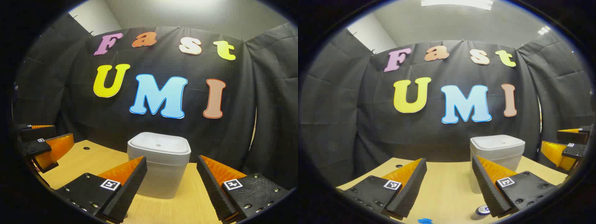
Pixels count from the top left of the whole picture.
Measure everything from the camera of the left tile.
### What's the distance to the garbage bin at [159, 166] from the camera position (millimeters)? Reply in plain English.
It's 277 millimeters away.

### Compute the depth of the spot at pixel [187, 94] in camera coordinates. I need it in millimeters. Reply in plain English.
Estimated at 629 millimeters.

### From where this photo was taken, how far away is the spot at pixel [192, 60] (millimeters)? Reply in plain English.
635 millimeters.

### For this image, is the spot at pixel [138, 122] less than 900 millimeters away from the camera?
yes

